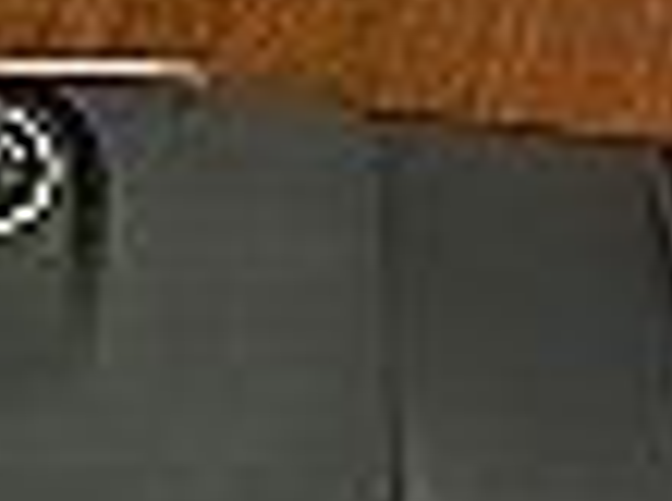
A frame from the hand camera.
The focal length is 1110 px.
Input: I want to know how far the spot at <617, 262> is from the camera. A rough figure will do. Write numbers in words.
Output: twenty-two inches
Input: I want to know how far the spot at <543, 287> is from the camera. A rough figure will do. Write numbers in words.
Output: twenty-one inches
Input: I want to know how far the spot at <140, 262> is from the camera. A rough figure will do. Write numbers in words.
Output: seventeen inches
